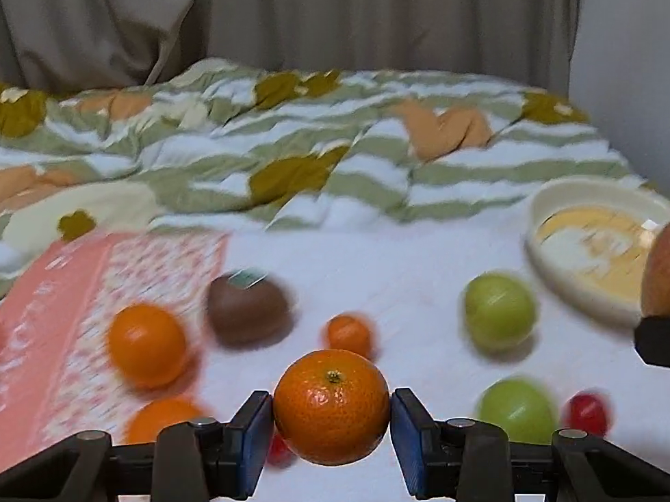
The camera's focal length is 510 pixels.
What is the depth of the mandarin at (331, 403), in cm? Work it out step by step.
Real size ≈ 3.3 cm
Opposite edges: (331, 349), (331, 466)
Apparent size = 466 − 349 = 117 px
Depth = focal length × real size / apparent size = 510 × 3.3 / 117 = 14.4 cm
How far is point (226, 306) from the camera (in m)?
0.340
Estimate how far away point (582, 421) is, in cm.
27.7
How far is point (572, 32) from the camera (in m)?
1.254
